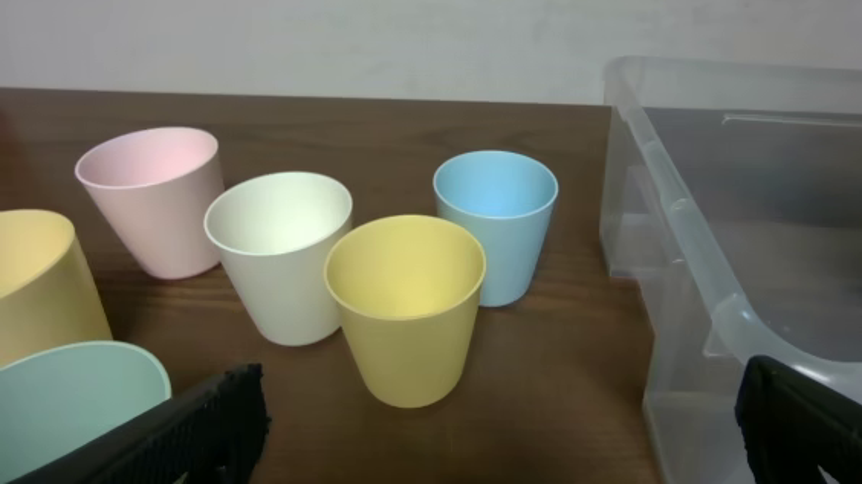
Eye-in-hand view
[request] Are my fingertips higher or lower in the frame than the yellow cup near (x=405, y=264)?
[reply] lower
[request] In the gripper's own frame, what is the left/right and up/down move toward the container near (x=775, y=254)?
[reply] right 22.2 cm and down 12.9 cm
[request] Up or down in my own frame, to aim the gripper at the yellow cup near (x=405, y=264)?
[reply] down
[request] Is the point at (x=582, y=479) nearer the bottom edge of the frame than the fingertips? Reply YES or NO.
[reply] YES
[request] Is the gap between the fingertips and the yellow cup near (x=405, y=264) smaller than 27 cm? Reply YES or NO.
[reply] YES
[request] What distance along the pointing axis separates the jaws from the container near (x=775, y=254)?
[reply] ~26.2 cm
